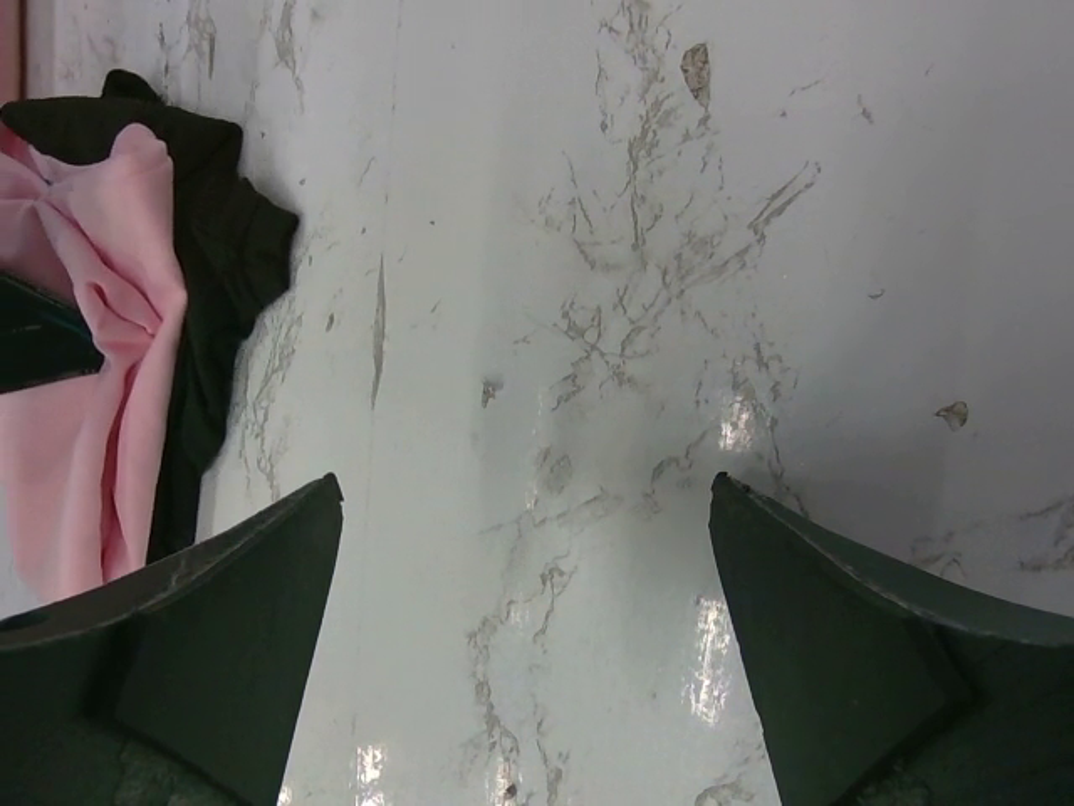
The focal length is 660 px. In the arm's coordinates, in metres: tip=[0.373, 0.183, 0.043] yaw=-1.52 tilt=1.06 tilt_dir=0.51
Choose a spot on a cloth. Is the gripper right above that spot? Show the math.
Cloth: pixel (84, 230)
Where the gripper would land: (600, 485)
Error right in the picture ≈ -0.233 m
Error up in the picture ≈ 0.102 m
Picture right, in the arm's axes = (cos(yaw), sin(yaw)) = (cos(-1.52), sin(-1.52)) = (0.051, -0.999)
Picture up, in the arm's axes = (-sin(yaw), cos(yaw)) = (0.999, 0.051)
Move = error right · picture right + error up · picture up = -0.233 · (0.051, -0.999) + 0.102 · (0.999, 0.051) = (0.090, 0.238) m
New position = tip + move = (0.373, 0.183) + (0.090, 0.238) = (0.463, 0.421) m
Length of the move = √(0.090² + 0.238²) = 0.254 m
Lined up (within 0.02 m)? 0.254 ≥ 0.02, so no
